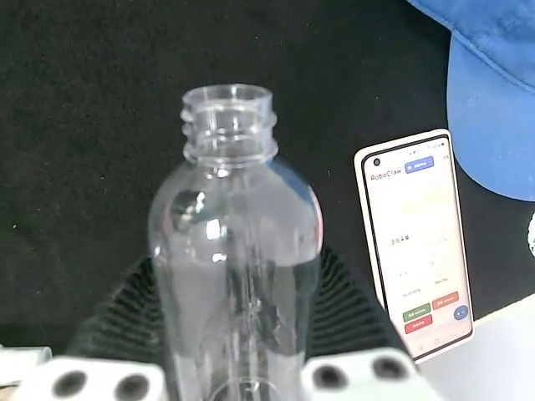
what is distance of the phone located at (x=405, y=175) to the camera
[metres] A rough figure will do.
0.25 metres.
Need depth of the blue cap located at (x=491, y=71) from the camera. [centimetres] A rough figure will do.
26 centimetres.
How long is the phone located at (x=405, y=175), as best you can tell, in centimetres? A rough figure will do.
16 centimetres.
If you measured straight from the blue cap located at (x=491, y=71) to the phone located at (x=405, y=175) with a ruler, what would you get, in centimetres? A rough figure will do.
9 centimetres.
